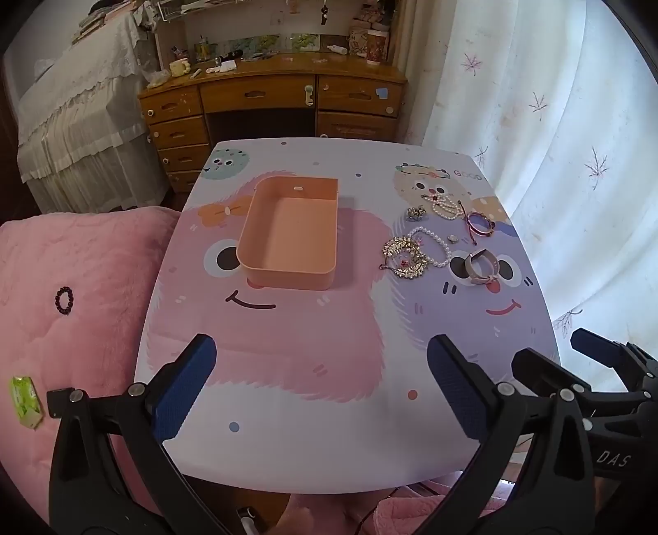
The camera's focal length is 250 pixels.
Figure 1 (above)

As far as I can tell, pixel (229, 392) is 25.9 cm from the camera.
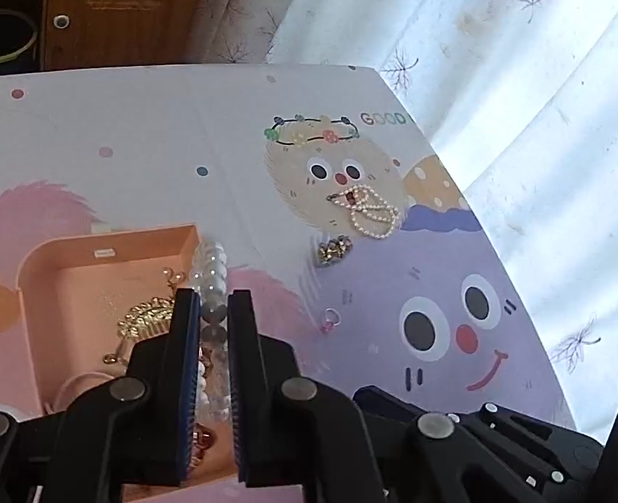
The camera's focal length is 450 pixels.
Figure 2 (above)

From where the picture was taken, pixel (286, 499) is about 30.1 cm away.
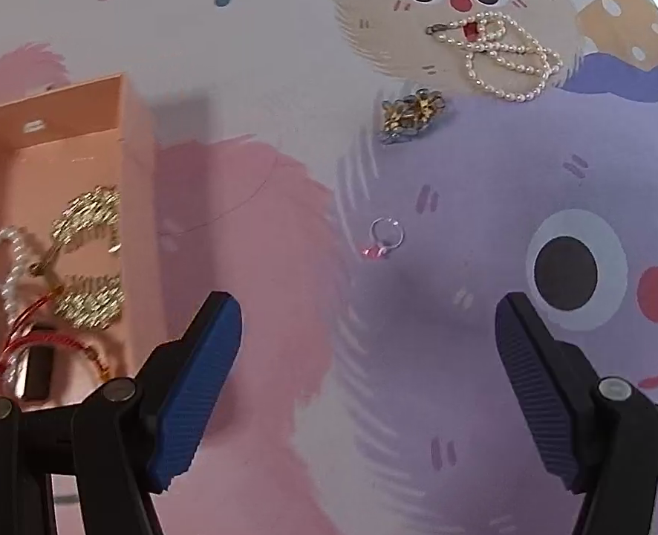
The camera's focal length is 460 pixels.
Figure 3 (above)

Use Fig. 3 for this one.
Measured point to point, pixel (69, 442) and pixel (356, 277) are 16.6 cm apart.
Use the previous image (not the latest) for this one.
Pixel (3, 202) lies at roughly 29.7 cm from the camera.
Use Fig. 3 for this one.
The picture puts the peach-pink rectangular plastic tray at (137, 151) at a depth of 20.2 cm.
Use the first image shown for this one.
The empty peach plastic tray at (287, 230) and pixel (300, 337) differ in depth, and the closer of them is pixel (300, 337).
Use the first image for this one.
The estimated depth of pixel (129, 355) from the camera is 42.4 cm.
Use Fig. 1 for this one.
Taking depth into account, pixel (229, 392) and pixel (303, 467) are 12.7 cm apart.
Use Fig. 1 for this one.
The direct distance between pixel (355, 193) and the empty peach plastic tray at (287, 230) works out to 14.7 cm.
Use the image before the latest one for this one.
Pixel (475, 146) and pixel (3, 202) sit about 53.7 cm from each other.
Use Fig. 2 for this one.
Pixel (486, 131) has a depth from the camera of 52.5 cm.
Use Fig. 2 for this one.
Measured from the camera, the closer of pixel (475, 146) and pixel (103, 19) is pixel (475, 146).
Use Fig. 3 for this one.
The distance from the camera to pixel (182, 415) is 8.6 cm.
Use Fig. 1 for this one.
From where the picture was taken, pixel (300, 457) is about 22.0 cm away.
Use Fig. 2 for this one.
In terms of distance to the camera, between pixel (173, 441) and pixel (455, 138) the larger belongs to pixel (455, 138).
